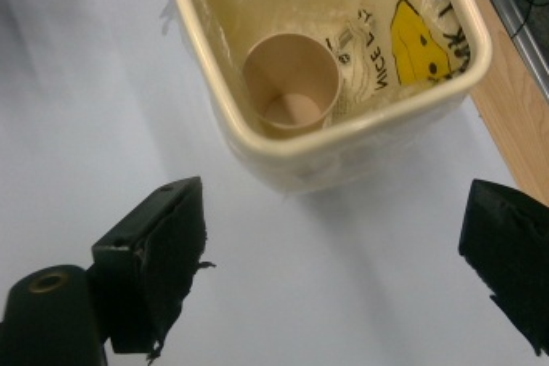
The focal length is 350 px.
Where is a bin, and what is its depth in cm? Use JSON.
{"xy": [344, 148], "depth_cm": 19.5}
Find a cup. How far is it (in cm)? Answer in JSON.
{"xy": [292, 82], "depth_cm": 30.5}
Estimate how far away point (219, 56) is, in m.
0.193
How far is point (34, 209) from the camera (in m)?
0.294
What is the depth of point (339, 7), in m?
0.307
